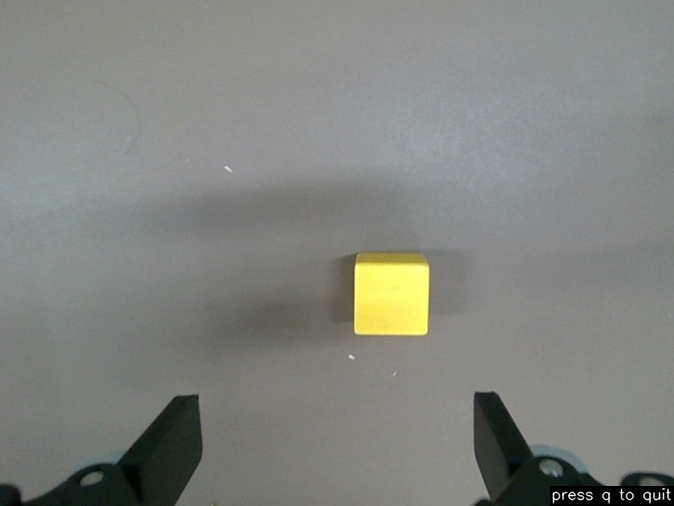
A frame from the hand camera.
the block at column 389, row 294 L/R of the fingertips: right
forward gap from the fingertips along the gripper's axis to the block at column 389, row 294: 15 cm
